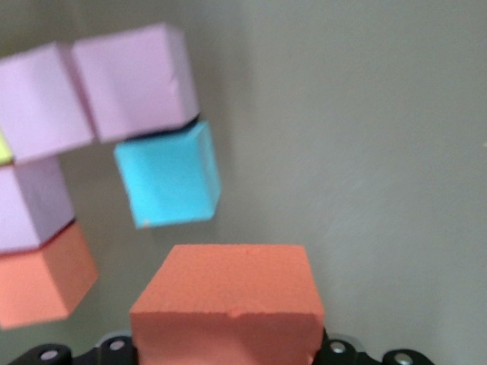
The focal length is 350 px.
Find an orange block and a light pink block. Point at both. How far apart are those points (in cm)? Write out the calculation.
Orange block: pixel (226, 320), depth ≈ 11.1 cm
Light pink block: pixel (135, 71), depth ≈ 22.4 cm
Gap in the image plane ≈ 13.6 cm
Depth gap = 22.4 - 11.1 = 11.3 cm
Distance = sqrt(gap in the image plane^2 + depth gap^2) = sqrt(13.6^2 + 11.3^2) = 17.7 cm
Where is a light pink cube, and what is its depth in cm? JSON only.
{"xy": [18, 204], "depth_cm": 25.4}
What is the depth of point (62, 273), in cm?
28.9
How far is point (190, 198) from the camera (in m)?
0.26
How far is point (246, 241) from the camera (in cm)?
32.8
